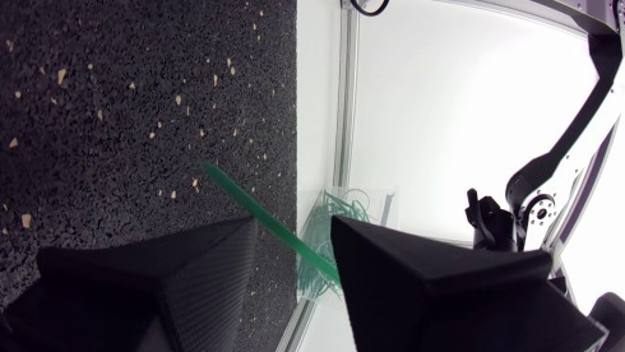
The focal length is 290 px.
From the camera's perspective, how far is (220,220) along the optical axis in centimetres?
21.9

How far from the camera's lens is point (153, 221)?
0.145 meters

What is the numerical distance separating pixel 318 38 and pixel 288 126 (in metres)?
0.194

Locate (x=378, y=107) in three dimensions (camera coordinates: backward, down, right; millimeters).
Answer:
(-710, -171, 168)

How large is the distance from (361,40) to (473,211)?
0.513 metres

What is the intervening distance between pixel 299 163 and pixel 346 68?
0.325 metres

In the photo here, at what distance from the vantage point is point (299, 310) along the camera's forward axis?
0.649m

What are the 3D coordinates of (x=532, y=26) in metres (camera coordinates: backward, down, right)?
(-0.478, -0.338, 0.542)

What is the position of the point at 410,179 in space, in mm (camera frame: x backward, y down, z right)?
(-786, 13, 274)

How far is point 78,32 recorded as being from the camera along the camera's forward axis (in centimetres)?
7.5

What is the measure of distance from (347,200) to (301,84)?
1.004ft

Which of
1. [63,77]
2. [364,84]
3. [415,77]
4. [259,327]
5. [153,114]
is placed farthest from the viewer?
[364,84]

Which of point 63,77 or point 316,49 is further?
point 316,49

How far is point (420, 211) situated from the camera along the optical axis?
32.62 inches

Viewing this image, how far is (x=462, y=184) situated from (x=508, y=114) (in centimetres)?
23.6

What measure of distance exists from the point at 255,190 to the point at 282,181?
0.245ft

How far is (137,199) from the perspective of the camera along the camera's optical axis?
130 mm

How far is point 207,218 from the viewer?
0.201 meters

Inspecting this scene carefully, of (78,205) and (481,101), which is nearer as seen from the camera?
(78,205)

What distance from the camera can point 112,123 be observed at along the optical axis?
0.106 meters

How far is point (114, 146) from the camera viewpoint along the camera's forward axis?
4.31 inches

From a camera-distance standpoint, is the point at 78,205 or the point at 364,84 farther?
the point at 364,84

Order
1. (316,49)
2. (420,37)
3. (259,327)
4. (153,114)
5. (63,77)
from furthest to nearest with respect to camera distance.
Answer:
(420,37) → (316,49) → (259,327) → (153,114) → (63,77)
